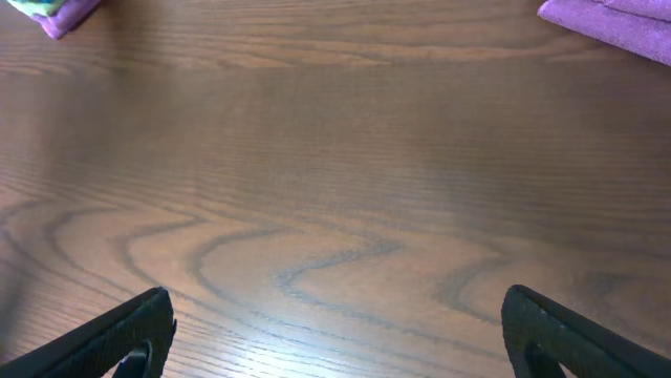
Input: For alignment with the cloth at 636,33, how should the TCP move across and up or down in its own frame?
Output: You point straight at the cloth at 636,33 after moving 24 centimetres right and 7 centimetres up.
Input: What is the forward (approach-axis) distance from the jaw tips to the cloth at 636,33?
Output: The gripper's remaining advance to be level with the cloth at 636,33 is 22 centimetres.
